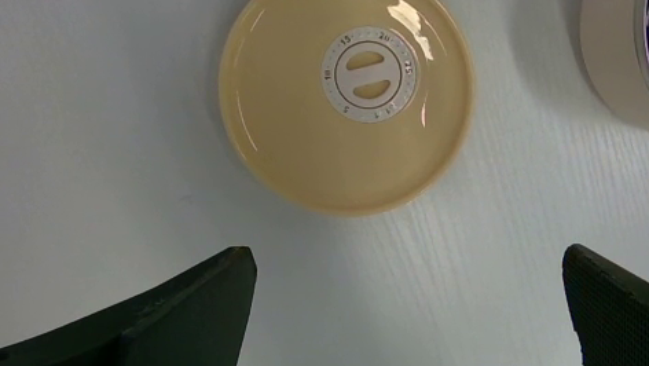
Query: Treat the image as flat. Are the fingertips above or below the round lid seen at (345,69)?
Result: below
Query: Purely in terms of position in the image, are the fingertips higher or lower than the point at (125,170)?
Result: lower
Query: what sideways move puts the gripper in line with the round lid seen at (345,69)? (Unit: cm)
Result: 2.7 cm left
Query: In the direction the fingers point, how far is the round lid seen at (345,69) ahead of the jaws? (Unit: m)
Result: roughly 0.117 m
